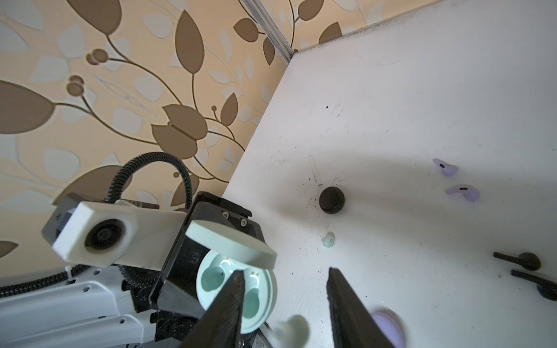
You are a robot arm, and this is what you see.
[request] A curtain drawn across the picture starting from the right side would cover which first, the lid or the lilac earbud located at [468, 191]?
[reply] The lilac earbud
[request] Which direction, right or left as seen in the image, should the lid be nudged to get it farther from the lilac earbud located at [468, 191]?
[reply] Left
